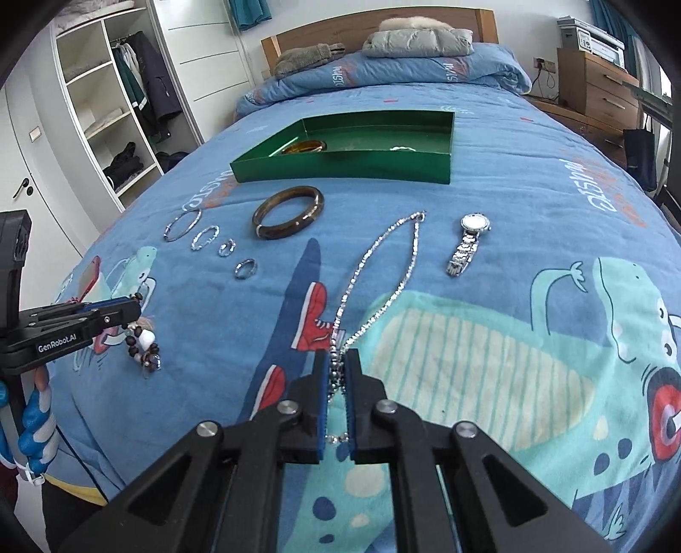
Query: How far off is the green box from whoever took this picture? Measure in inches. Answer "skip" if you can't see it.
Result: approx. 10.9 inches
Query: Find out if the watch is farther than 10 inches from the camera
True or false? Answer "skip" if you can't see it.
Result: false
Query: Can you estimate how far pixel (357,78) is from pixel (256,216)? Measure in inches.
Result: approx. 46.6 inches
Query: What depth does the camera see pixel (136,298) at? Measure in inches.
Result: approx. 7.6 inches
